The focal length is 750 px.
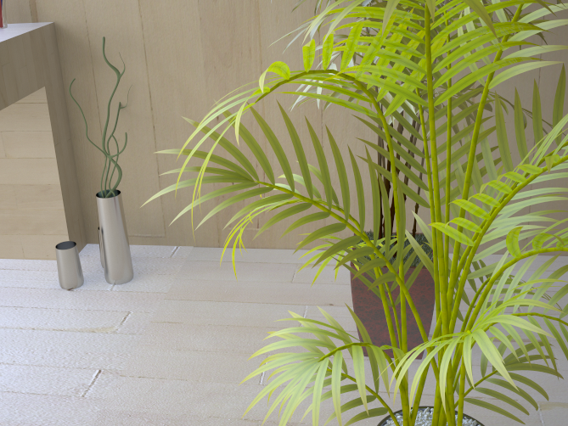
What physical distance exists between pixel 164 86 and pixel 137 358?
881mm

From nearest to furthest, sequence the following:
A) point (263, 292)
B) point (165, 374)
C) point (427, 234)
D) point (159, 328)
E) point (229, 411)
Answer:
point (427, 234)
point (229, 411)
point (165, 374)
point (159, 328)
point (263, 292)

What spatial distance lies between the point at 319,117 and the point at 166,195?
0.58 meters

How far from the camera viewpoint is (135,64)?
2337 millimetres

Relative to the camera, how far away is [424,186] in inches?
48.7

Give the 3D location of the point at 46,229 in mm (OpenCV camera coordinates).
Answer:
(-791, 55, 2459)

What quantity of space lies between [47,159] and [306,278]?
2.98ft

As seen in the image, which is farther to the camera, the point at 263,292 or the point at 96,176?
the point at 96,176

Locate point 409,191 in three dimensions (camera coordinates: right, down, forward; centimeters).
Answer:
(20, -4, 122)

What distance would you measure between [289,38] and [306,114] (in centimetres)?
24

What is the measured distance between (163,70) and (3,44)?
51 centimetres

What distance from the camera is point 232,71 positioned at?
231 centimetres

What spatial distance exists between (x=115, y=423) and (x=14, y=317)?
0.63m

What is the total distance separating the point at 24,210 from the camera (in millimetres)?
2443

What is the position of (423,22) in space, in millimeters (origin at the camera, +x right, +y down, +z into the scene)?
(218, -300, 1187)

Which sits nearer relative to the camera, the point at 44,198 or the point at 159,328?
the point at 159,328

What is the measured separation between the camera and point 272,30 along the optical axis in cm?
224

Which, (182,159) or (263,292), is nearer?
(263,292)

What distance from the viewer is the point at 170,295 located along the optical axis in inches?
88.4

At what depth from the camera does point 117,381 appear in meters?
1.85

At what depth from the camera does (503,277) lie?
120 centimetres

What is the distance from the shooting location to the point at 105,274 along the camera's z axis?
2324 millimetres

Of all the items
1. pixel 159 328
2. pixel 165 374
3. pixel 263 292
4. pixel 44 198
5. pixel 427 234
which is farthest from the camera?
pixel 44 198
